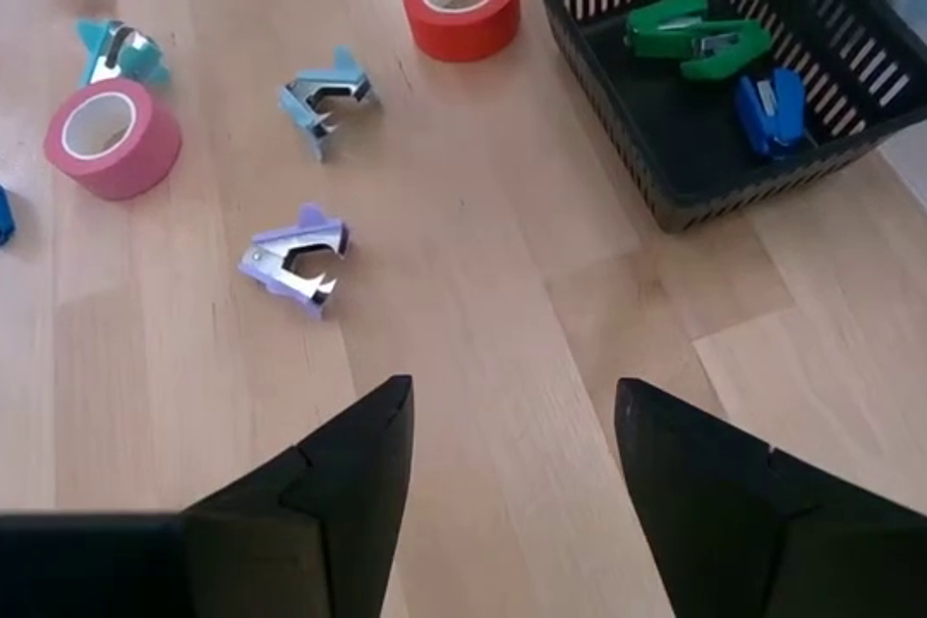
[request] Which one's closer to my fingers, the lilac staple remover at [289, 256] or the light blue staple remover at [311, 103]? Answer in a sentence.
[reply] Weighing the lilac staple remover at [289, 256] against the light blue staple remover at [311, 103], the one closer to the hand is the lilac staple remover.
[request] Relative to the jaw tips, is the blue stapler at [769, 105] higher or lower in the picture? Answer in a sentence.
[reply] In the picture, the blue stapler at [769, 105] appears higher than the jaw tips.
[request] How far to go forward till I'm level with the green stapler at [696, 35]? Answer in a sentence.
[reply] The gripper's remaining advance to be level with the green stapler at [696, 35] is 7.9 inches.
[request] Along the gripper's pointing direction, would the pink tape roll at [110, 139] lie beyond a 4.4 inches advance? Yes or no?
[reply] yes
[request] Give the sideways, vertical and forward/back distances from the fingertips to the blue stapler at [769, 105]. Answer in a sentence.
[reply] The fingertips will meet the blue stapler at [769, 105] after a gripper-frame move of 4.9 inches right, 2.1 inches up and 6.6 inches forward.
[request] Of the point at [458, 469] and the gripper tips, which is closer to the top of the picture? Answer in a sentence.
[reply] The gripper tips are closer to the top edge than the point at [458, 469].
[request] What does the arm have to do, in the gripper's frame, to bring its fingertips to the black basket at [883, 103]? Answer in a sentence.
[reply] In the tool frame, the black basket at [883, 103] is offset from the fingertips by 6.1 inches right, 2.1 inches up and 5.5 inches forward.
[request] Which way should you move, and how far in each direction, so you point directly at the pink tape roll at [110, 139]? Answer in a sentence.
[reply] In the wrist camera view, aligning the jaws with the pink tape roll at [110, 139] takes a move of 8.1 inches left and 1.4 inches up.
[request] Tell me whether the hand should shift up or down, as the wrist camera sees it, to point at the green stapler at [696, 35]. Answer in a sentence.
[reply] In this camera frame, the fingers aim at the green stapler at [696, 35] once they move up.
